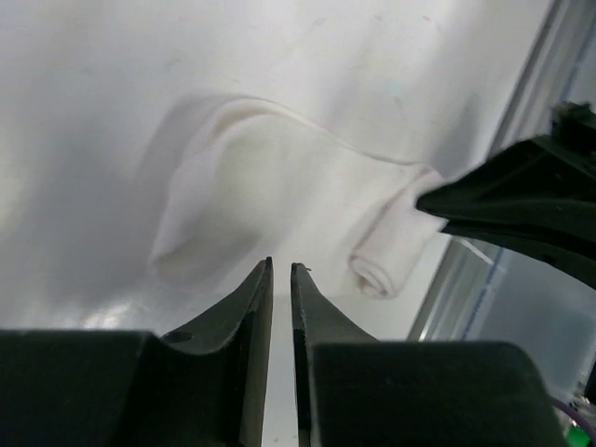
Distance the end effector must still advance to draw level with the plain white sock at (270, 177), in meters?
About 0.054 m.
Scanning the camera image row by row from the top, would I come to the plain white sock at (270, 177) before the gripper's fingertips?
Yes.
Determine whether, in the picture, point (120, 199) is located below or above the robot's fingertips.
Above.
